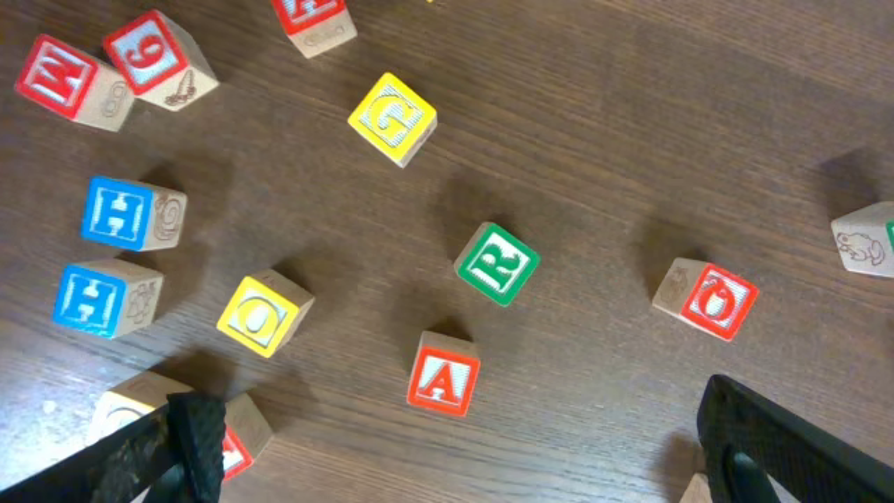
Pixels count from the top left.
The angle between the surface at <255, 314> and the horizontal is 0 degrees.
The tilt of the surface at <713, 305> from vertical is 89 degrees.
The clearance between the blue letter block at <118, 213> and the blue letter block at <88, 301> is 1.4 centimeters.
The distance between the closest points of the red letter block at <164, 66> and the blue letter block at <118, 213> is 3.9 centimeters.
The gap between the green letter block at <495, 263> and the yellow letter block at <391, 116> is 4.5 centimeters.
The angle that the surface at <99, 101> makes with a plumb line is 4 degrees.
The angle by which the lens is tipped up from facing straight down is 4 degrees.
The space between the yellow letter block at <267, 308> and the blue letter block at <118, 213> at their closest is 4.8 centimeters.
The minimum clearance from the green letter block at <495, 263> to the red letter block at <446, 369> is 2.6 centimeters.
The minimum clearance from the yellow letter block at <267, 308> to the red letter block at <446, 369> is 5.7 centimeters.
